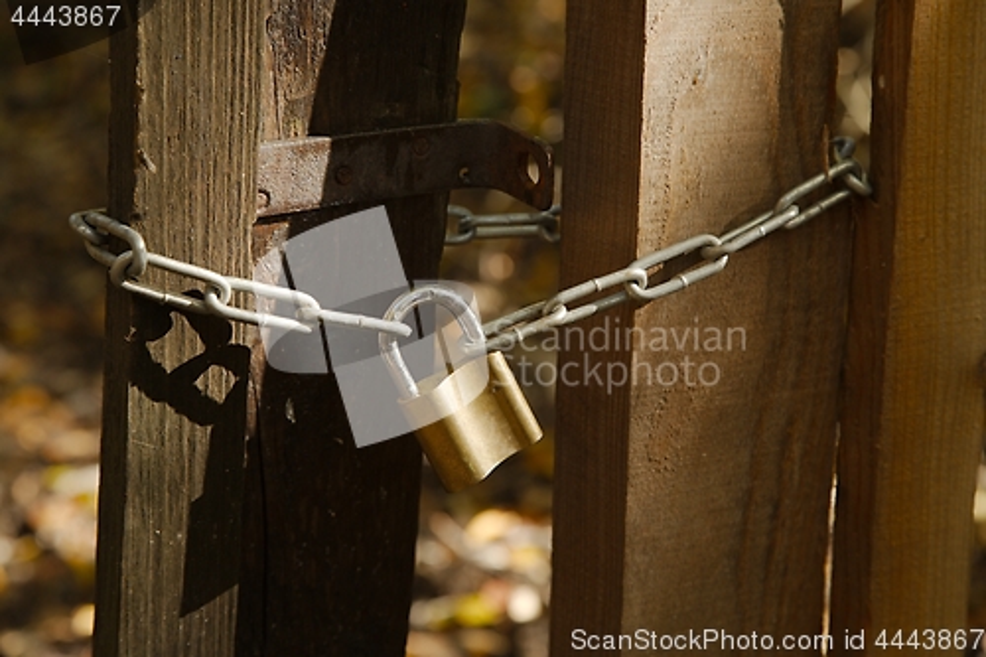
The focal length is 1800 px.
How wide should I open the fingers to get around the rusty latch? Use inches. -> 1.0
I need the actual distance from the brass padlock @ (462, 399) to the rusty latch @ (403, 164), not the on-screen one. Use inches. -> 3.6
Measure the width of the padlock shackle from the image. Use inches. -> 1.4
